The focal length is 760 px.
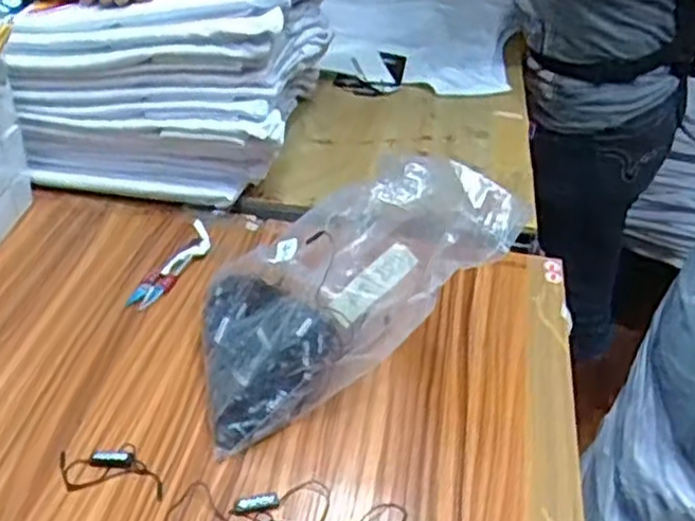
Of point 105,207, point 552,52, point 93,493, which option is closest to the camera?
point 93,493

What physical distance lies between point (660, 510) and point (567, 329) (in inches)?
11.73

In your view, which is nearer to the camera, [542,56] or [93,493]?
[93,493]

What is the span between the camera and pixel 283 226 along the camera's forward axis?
0.751 meters

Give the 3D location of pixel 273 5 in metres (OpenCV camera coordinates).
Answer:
(-0.064, -0.220, 0.656)

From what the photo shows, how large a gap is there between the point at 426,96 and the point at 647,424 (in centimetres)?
48.0

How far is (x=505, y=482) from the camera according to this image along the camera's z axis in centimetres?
52.2

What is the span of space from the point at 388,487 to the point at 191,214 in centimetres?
36.6

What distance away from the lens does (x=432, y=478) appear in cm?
51.7

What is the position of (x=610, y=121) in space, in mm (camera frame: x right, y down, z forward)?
(376, -199, 1112)

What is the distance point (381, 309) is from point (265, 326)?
0.090 meters

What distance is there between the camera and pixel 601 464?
3.350ft

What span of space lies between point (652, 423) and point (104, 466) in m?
0.628

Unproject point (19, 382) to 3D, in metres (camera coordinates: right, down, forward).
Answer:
(-0.244, 0.091, 0.556)

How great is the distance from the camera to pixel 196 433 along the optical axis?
526mm

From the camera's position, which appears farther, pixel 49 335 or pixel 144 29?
pixel 144 29

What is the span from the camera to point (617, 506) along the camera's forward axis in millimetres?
916

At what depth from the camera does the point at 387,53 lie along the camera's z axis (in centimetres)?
110.6

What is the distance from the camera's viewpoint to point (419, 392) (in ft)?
1.886

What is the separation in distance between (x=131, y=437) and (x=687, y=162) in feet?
4.628

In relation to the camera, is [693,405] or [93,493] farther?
[693,405]

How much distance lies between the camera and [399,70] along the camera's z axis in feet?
3.484

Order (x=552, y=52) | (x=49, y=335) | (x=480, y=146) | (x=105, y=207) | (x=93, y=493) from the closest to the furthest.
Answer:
(x=93, y=493)
(x=49, y=335)
(x=105, y=207)
(x=480, y=146)
(x=552, y=52)
